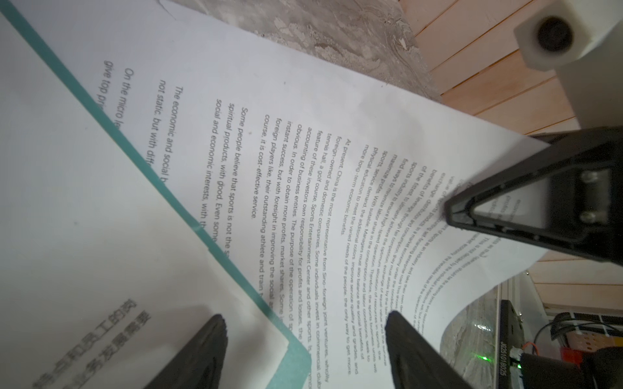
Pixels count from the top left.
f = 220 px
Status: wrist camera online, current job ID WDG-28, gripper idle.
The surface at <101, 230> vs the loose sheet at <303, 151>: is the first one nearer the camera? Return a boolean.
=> True
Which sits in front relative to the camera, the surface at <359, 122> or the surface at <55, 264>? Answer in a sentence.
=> Pretty sure it's the surface at <55, 264>.
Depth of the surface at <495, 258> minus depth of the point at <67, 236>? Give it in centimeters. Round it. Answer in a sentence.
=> That's about 7 cm.
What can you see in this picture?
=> There are printed white papers, a teal strip, dark gripper fingers, a black and white mechanical arm, a grey marbled surface, pale wooden boards and some cables.
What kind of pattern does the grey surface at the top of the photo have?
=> Marbled, stone-like veining
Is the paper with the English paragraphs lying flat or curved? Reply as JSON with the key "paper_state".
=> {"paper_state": "curved"}
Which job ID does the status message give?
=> The status message gives the job ID as WDG-28.
